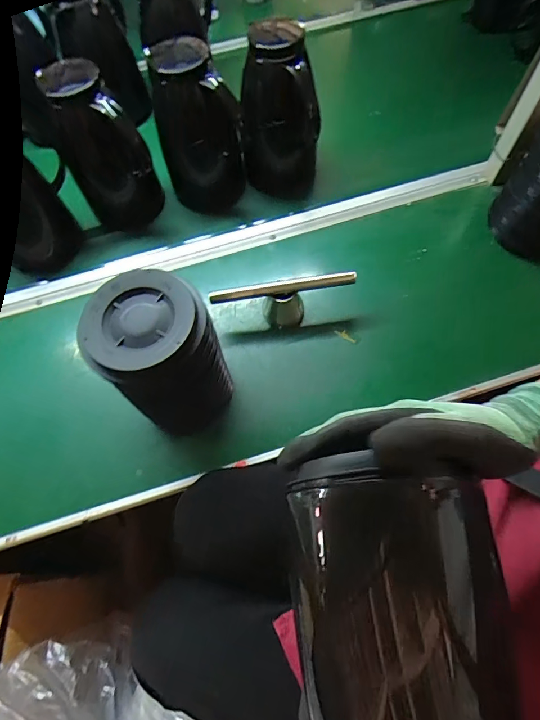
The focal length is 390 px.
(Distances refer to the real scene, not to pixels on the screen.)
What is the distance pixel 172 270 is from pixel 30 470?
35.6 cm

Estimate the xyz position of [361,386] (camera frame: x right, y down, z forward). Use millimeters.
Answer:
(126, 37, 544)

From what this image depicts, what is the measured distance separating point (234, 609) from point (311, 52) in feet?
3.961

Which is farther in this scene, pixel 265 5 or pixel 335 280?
pixel 265 5

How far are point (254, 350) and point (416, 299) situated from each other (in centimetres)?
26.2

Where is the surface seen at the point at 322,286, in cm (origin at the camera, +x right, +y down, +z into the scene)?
(7.2, -10.3, 54.8)

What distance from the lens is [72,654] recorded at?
53.4cm

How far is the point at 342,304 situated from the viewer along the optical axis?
591mm

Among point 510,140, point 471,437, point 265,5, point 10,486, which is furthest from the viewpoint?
point 265,5

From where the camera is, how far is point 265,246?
64.9 cm

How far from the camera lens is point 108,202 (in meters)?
0.648

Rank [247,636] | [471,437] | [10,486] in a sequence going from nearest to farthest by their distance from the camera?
[471,437]
[247,636]
[10,486]

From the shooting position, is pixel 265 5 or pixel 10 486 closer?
pixel 10 486

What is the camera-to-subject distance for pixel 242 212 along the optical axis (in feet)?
2.276

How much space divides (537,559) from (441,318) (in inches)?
13.64

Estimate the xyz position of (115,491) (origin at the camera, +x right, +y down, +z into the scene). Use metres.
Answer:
(-0.198, 0.168, 0.505)

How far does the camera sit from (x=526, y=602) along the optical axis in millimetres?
331

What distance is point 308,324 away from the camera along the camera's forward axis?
59.5cm

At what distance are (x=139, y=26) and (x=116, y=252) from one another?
0.426m

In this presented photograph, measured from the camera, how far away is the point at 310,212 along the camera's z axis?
0.658 m

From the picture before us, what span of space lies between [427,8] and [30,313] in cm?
113.1

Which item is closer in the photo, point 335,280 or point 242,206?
point 335,280

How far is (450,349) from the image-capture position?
0.566m
